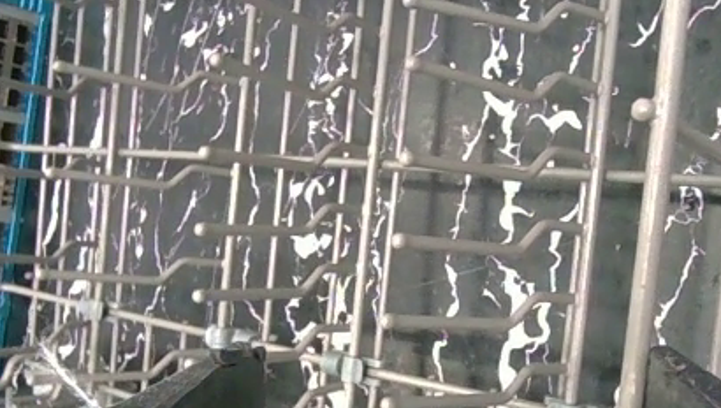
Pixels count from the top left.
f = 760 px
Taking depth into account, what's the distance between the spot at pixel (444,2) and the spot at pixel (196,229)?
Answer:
About 20.2 centimeters apart.
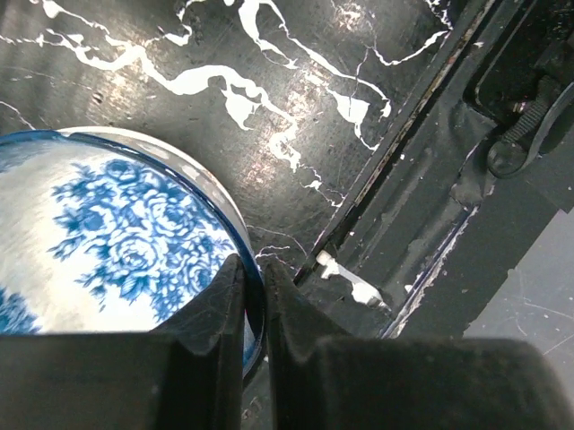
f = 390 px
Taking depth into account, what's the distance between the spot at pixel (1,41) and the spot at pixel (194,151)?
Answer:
About 10.1 centimeters apart.
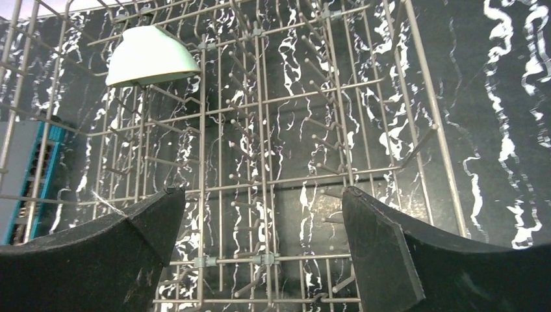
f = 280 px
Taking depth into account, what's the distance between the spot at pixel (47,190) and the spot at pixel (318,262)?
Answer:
About 47.0 centimeters apart.
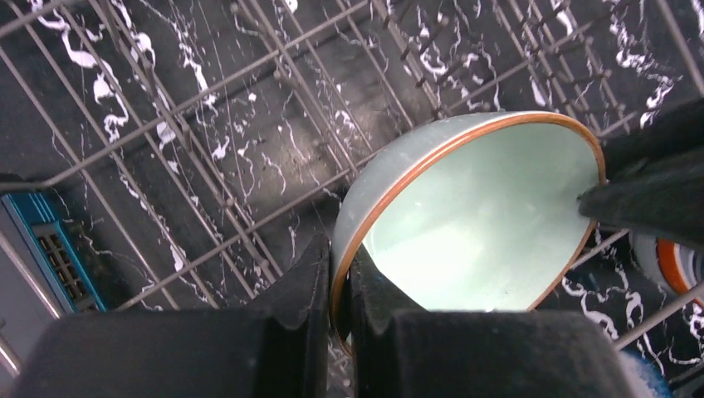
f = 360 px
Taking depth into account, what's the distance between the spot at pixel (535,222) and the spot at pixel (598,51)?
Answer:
About 30.0 centimeters apart.
